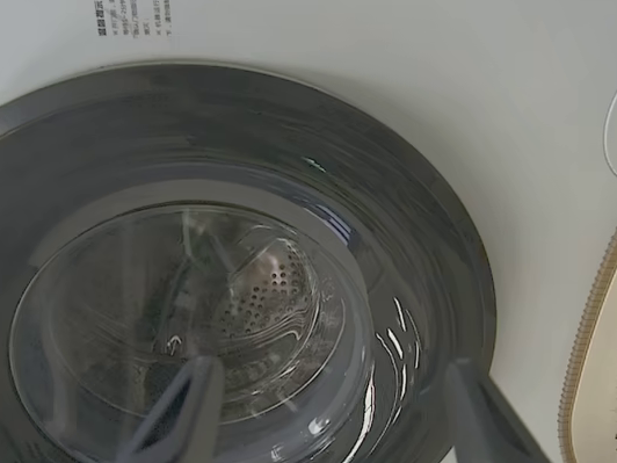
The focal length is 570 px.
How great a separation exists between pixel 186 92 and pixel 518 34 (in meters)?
0.231

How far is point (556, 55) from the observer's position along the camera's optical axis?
1.349 ft

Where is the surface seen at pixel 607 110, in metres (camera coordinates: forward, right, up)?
(0.436, 0.226, 0.091)

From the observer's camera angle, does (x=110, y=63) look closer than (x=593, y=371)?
Yes

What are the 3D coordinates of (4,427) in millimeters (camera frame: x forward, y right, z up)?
(442, -242, -156)

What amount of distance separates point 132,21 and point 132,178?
94 millimetres

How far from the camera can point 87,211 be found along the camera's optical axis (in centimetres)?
37.4

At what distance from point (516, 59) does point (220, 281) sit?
283 mm

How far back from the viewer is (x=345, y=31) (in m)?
0.380

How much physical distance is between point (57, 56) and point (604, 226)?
1.419 ft

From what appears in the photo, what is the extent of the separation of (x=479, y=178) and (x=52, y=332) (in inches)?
13.93

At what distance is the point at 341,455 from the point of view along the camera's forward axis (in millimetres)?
507

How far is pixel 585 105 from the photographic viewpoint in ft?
1.414

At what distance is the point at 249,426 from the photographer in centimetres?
52.8

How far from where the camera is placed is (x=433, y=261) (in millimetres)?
415

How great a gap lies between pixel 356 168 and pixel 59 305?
0.826ft

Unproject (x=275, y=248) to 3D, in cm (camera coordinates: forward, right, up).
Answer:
(47.2, -2.7, -1.5)

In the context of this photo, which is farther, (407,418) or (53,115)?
(407,418)

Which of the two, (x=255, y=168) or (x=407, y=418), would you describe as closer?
(x=255, y=168)

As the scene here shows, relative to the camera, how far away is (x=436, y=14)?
1.263ft

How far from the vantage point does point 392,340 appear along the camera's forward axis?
460 mm
